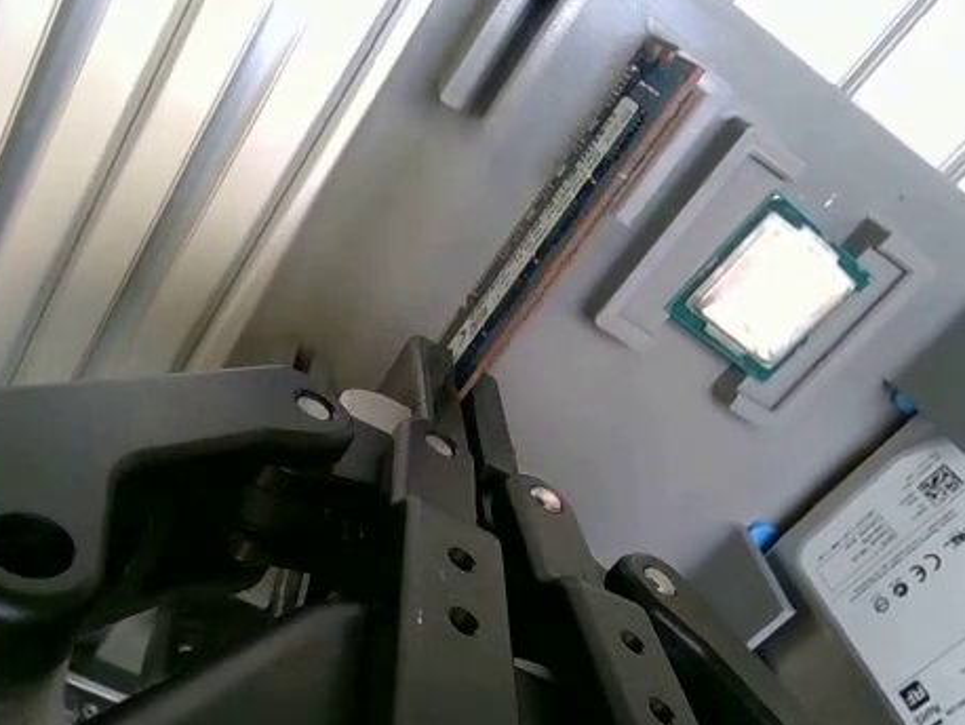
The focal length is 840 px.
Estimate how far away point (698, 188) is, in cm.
19.4
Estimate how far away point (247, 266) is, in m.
0.22
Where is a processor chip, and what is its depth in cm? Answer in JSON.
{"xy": [776, 279], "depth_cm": 20.5}
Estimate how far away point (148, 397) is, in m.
0.10
